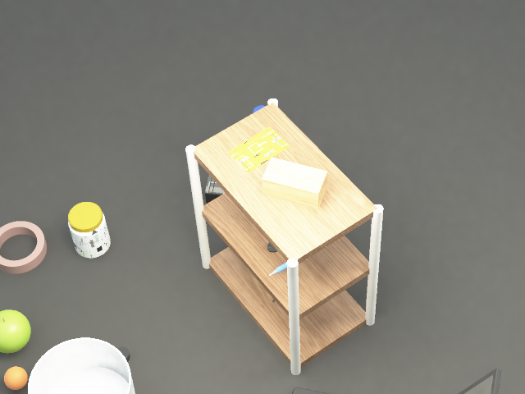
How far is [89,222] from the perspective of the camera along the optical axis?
6.807 ft

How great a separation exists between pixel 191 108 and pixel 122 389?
64.6 centimetres

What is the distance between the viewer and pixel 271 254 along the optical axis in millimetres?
1921

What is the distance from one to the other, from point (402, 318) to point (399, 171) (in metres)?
0.33

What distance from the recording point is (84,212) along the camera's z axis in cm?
209.0

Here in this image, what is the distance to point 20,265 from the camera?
2114 mm

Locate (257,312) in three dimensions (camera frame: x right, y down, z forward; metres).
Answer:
(-0.009, 0.205, 2.045)

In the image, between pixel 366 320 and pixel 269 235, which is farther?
pixel 366 320

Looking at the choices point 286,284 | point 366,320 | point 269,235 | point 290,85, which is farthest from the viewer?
point 290,85

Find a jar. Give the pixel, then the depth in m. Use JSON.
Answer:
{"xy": [89, 230], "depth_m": 2.074}

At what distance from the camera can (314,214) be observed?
1.77m

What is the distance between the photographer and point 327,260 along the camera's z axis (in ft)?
6.27

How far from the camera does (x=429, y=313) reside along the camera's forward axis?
2048 millimetres

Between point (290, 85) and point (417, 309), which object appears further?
point (290, 85)

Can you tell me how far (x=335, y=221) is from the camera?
1757 mm

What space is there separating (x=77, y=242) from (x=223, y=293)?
0.935 ft

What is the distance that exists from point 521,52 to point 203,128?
691mm

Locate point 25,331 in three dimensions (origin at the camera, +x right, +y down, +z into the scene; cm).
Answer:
(-41.3, 23.4, 200.0)
